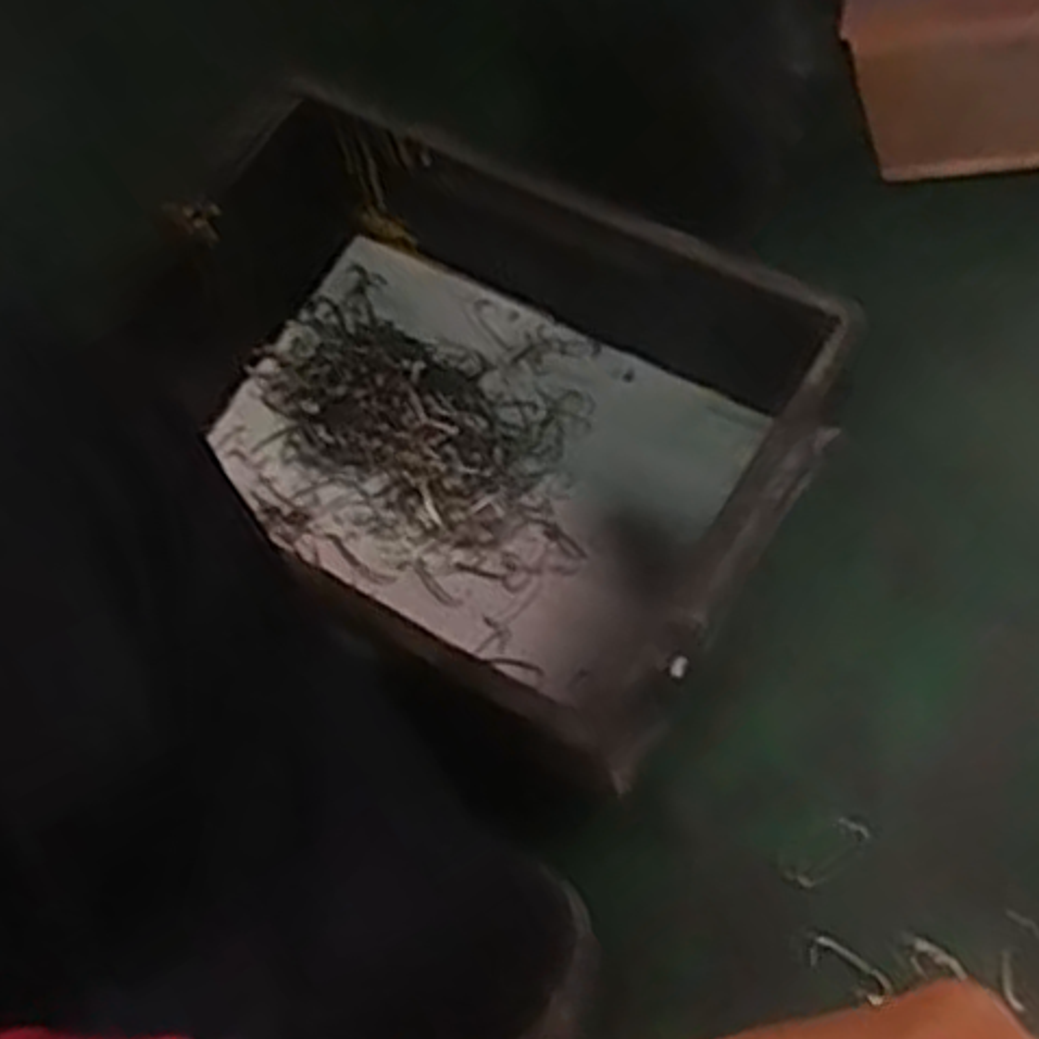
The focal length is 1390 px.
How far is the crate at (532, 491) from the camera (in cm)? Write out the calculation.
Edges: (167, 229), (753, 566)
Physical size ≈ 34.6 cm
Size in pixels = √((753 - 167)² + (566 - 229)²) = 676 px
Distance = focal length · physical size / size in pixels = 1390 · 34.6 / 676 = 71.1 cm
